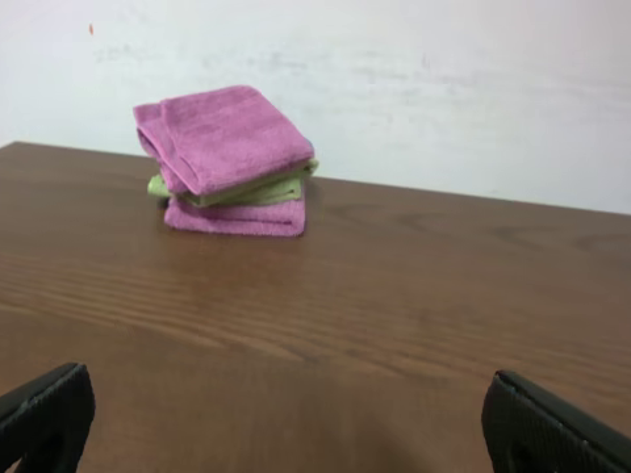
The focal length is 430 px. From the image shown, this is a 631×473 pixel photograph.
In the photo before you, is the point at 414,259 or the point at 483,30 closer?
the point at 414,259

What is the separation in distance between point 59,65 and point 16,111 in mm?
129

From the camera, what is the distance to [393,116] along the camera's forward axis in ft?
2.019

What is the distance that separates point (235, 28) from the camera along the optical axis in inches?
23.20

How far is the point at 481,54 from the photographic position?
0.567 metres

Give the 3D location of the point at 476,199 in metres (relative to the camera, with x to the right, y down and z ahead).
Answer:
(0.222, -0.052, 0.606)

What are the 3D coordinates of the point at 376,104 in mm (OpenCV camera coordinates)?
(86, -187, 611)

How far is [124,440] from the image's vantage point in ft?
0.824

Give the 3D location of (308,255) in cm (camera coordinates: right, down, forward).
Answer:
(-0.8, 2.0, 44.6)

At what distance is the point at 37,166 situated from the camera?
58.5 cm

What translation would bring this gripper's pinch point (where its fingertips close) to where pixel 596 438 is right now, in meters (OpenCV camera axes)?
(0.050, -0.003, -0.028)

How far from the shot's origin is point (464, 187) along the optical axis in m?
0.647

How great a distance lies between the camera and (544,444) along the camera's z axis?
0.252 feet

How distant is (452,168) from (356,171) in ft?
0.456

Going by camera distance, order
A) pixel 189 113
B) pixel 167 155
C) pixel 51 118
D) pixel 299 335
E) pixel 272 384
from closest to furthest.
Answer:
pixel 272 384 → pixel 299 335 → pixel 167 155 → pixel 189 113 → pixel 51 118

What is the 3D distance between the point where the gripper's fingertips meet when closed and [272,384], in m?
0.218

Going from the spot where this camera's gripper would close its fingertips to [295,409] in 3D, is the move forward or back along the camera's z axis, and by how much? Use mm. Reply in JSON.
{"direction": "forward", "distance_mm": 190}

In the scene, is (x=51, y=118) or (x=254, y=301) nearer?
(x=254, y=301)

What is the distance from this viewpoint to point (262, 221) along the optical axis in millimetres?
465

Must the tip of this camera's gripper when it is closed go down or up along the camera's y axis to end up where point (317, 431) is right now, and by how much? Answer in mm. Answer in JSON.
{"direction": "down", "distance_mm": 91}

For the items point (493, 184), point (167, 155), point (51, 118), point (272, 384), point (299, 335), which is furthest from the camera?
point (51, 118)

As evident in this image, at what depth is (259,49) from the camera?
59.8cm

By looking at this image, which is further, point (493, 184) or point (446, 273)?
point (493, 184)

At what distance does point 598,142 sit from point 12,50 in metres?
0.881

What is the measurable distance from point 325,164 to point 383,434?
45.2cm

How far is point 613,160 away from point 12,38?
906mm

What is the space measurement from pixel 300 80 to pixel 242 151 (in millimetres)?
224
